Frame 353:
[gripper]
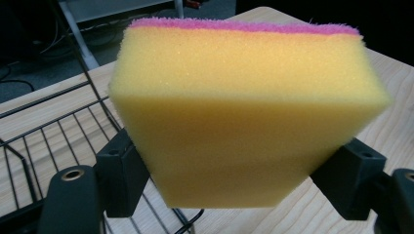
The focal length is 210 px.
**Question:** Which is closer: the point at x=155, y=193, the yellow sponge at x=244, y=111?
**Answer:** yellow sponge at x=244, y=111

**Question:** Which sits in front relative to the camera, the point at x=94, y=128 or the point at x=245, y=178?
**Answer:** point at x=245, y=178

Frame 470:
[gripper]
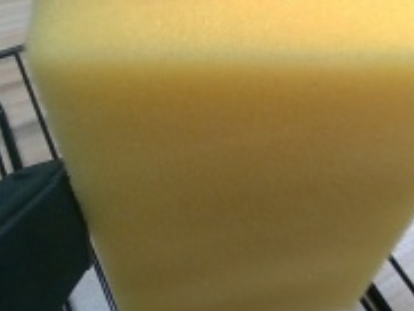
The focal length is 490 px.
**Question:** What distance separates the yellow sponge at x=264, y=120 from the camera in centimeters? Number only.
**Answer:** 7.6

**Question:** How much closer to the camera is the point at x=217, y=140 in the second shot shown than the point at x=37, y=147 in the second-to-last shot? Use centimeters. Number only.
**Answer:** 18.0

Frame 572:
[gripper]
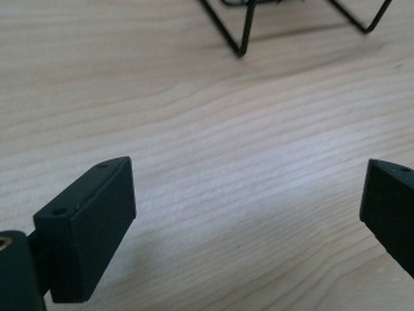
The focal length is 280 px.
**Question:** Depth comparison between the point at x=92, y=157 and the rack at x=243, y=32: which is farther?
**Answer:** rack at x=243, y=32

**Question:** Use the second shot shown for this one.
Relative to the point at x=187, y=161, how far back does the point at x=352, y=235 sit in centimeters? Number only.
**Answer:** 2.4

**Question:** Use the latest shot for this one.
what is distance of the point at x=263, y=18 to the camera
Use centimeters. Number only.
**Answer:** 20.5

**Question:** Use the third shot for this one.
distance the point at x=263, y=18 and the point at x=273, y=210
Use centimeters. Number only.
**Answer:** 14.9

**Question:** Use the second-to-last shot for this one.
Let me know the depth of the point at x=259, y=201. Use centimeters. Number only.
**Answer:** 9.5

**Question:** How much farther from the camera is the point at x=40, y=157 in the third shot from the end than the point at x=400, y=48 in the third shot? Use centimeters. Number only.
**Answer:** 5.3

